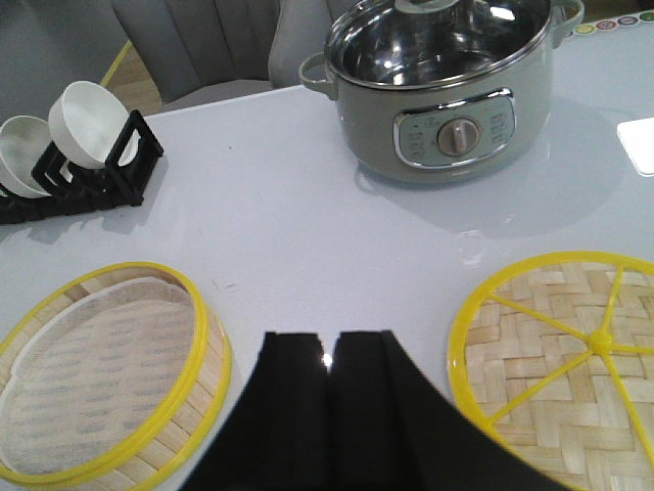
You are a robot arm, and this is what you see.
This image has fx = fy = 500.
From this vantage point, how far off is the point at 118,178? 66.8 cm
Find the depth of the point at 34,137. 71.9 cm
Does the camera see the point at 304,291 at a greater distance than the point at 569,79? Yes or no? no
